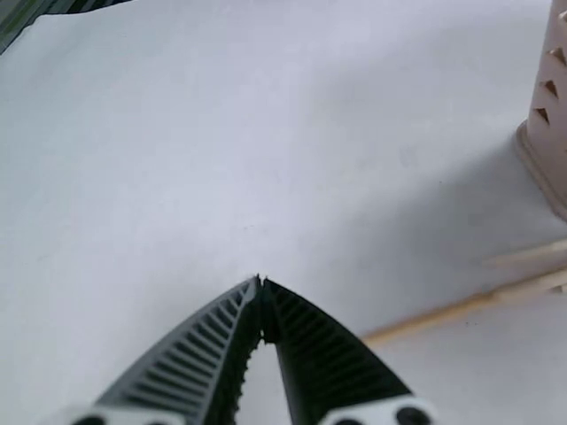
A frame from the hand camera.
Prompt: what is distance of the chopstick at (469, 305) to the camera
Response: ~17.4 cm

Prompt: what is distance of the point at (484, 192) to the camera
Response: ~20.0 cm

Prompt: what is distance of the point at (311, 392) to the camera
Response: ~8.5 cm

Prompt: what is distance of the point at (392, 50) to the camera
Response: ~27.5 cm

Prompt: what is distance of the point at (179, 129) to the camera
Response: ~30.0 cm

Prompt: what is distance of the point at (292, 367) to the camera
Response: ~9.5 cm

